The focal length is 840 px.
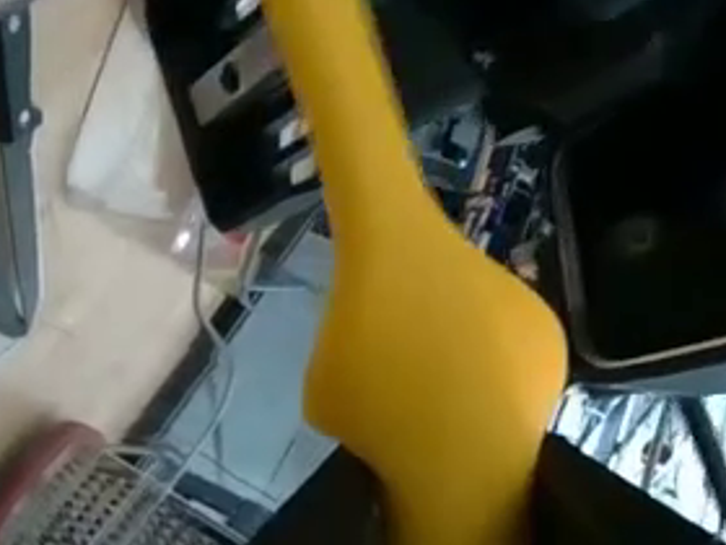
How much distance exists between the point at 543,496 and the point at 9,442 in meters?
0.43

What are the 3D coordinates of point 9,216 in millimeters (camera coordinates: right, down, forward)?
(-155, -24, 369)

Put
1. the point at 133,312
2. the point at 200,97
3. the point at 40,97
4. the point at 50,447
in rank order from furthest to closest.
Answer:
the point at 133,312, the point at 50,447, the point at 40,97, the point at 200,97

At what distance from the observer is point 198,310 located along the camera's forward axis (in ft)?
2.15

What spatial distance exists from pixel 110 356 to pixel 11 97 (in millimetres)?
245

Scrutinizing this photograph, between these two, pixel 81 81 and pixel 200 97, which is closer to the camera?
pixel 200 97

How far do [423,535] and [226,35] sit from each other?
11.6cm

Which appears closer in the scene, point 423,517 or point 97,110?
point 423,517

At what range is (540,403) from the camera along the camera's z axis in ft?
0.30

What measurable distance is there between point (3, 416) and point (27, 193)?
0.14 m

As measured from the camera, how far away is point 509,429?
0.09 meters

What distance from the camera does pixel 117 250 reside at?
0.49 meters

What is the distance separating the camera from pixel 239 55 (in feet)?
0.54

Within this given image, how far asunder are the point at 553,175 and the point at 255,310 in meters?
0.64

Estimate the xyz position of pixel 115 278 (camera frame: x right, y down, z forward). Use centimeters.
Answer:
(-14.8, 0.4, 50.2)

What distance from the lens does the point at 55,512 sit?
1.462 feet

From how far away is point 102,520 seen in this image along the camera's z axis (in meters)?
0.45

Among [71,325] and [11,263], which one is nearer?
[11,263]

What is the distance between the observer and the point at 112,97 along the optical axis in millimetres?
422

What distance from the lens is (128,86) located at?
0.43m

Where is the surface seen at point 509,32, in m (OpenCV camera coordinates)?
(0.023, -0.038, 0.137)

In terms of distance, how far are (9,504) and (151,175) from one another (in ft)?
0.65

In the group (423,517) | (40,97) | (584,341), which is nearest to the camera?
(423,517)
